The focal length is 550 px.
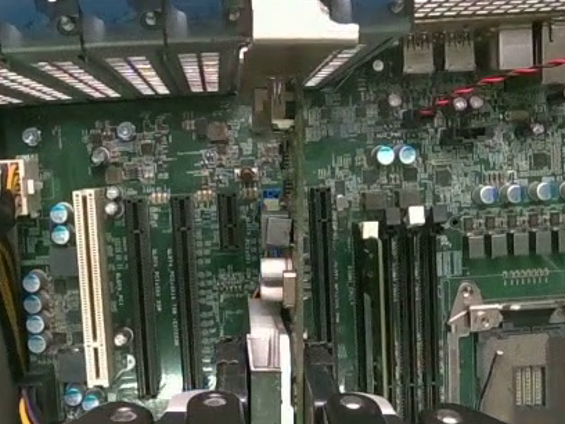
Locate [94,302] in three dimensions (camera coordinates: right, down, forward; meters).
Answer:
(-0.080, 0.039, 0.228)

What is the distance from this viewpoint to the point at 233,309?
0.249 metres

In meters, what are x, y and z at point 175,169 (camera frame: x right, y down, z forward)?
(-0.048, -0.019, 0.241)

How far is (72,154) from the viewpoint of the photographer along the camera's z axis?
235 millimetres

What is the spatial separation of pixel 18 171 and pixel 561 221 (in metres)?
0.242

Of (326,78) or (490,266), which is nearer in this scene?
(326,78)

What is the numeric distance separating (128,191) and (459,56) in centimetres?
15.4

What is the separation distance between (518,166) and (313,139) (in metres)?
0.096

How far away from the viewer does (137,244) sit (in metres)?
0.231

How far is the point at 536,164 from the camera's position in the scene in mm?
259

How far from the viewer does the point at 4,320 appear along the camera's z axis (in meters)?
0.229

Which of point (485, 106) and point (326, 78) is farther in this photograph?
point (485, 106)

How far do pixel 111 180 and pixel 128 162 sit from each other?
0.036ft

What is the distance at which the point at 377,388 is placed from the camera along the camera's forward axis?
0.842ft

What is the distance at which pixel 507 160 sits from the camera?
0.258 m

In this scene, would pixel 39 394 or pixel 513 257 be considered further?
pixel 513 257

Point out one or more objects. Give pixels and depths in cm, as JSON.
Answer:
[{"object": "CPU socket", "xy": [529, 367], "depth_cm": 26.6}, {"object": "gpu", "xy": [269, 388], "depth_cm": 13.6}]

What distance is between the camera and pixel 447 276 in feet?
0.849
